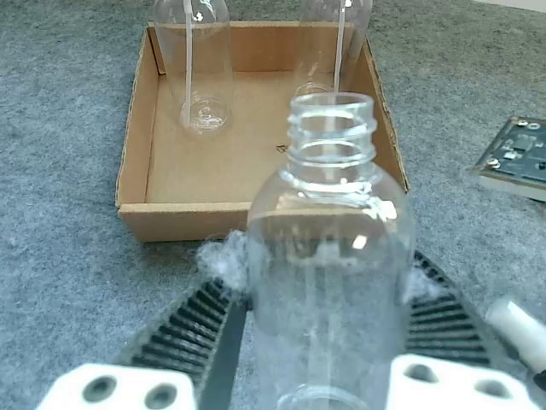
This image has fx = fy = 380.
In this image, the depth of the cardboard box at 183,218 is roughly 20.6 cm.
The range from the camera to pixel 344,218 is 10.0 cm.
Pixel 526,143 and pixel 10,245 differ in depth, and the closer of them is pixel 10,245.
From the lens, pixel 446,43 is about 33.9 cm away.
Pixel 209,22 sits 21.2 cm from the camera.
A straight line from the cardboard box at 183,218 to pixel 526,143 would be 24.9 cm long.
